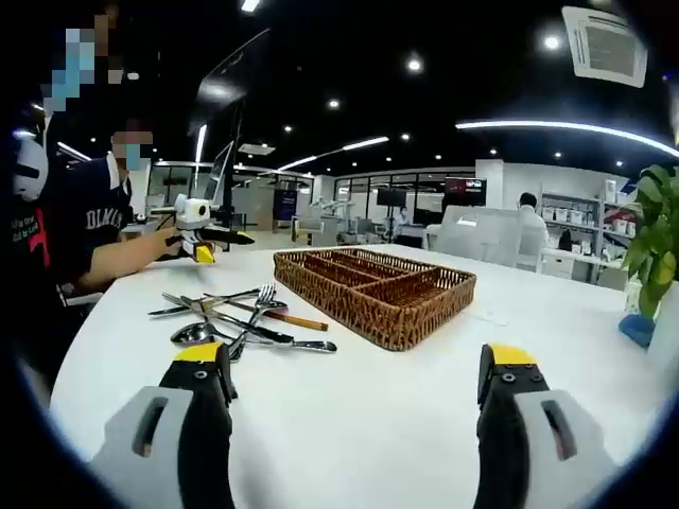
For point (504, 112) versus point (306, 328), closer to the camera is point (306, 328).
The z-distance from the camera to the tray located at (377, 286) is 32 cm.
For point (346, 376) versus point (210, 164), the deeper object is point (210, 164).
